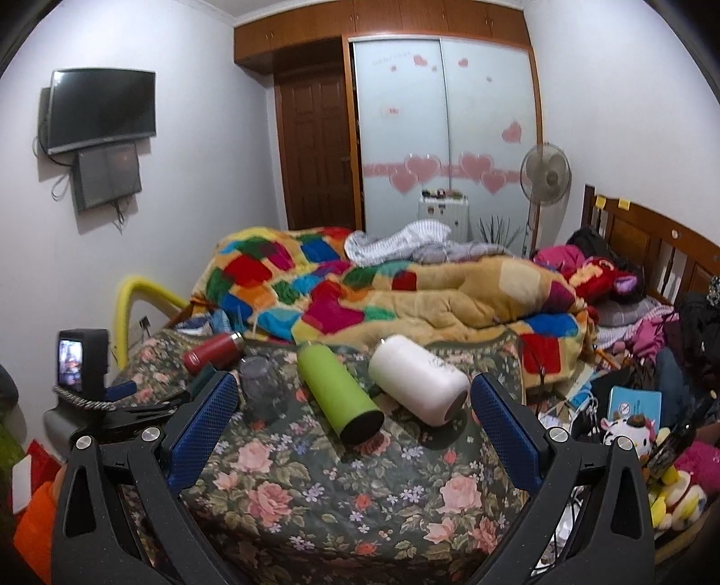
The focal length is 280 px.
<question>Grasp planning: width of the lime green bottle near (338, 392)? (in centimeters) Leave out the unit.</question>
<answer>6.2</answer>
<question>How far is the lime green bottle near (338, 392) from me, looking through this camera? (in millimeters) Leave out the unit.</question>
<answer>354</answer>
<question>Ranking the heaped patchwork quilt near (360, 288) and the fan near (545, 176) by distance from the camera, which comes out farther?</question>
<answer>fan</answer>
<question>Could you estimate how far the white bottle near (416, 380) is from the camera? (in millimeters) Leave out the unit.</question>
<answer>338</answer>
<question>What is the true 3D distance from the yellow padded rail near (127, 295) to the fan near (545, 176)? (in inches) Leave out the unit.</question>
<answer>97.8</answer>
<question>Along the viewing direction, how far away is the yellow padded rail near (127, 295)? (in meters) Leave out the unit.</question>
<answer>1.080</answer>
